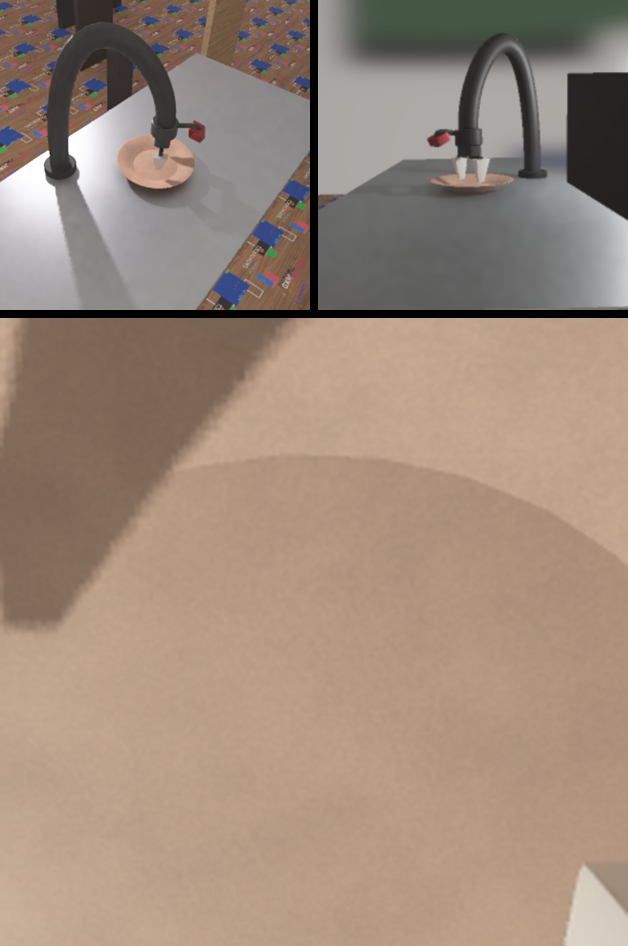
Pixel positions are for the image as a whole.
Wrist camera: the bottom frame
Input: Let me know the depth of the plate at (252, 623).
(A) 9.2 inches (B) 5.1 inches (C) 2.8 inches
Output: B
Input: How far from the camera would you say the point at (605, 819) is?
(A) 5.7 inches (B) 10.3 inches
Output: A
Input: Compare the point at (552, 779) with the point at (387, 331): which one is closer to the camera?
(A) the point at (387, 331) (B) the point at (552, 779)
Output: A
Input: Guess how far the point at (510, 466) is from the lens.
(A) 4.8 inches (B) 3.1 inches
Output: A
Input: When you look at this picture and think about how far things are from the camera, which would you say is nearer, the point at (47, 803) or the point at (561, 325)?
(A) the point at (47, 803) (B) the point at (561, 325)
Output: B
Input: Find the depth of the point at (307, 591).
(A) 9.4 inches (B) 5.1 inches (C) 1.5 inches (D) 2.7 inches
Output: B
Input: Any idea how far the plate at (252, 623) is from the point at (561, 325)?
(A) 2.0 inches (B) 1.2 inches (C) 0.7 inches (D) 3.2 inches
Output: A
